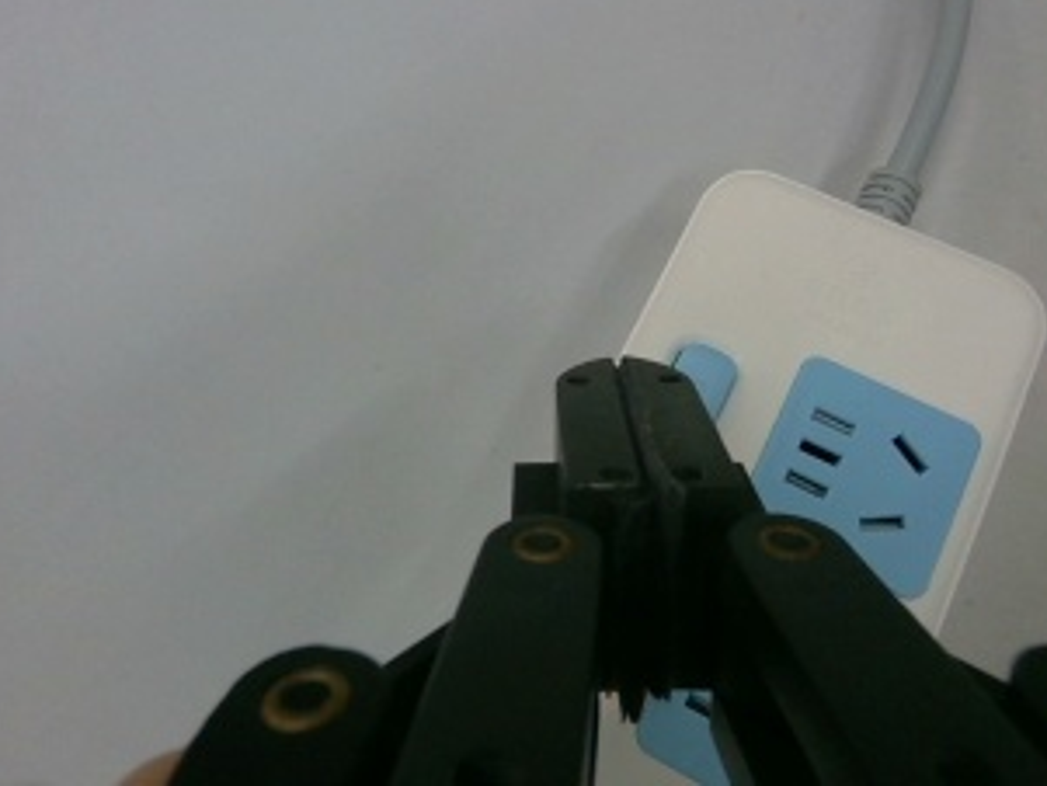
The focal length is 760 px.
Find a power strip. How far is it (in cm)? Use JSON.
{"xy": [850, 339], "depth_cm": 14.4}
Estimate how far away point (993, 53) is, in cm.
19.8
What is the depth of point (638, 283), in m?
0.183
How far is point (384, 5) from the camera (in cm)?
21.2
